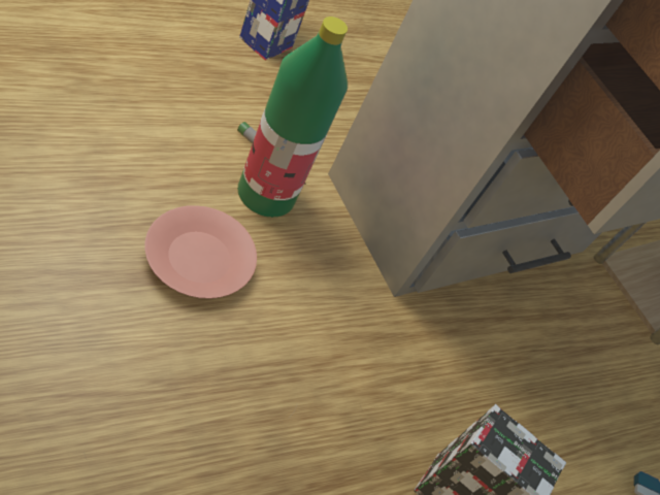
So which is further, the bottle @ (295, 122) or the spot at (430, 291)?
The spot at (430, 291).
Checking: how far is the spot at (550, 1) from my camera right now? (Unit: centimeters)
74.3 cm.
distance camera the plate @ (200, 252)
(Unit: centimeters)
100.6 cm.
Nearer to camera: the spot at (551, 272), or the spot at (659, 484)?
The spot at (659, 484).
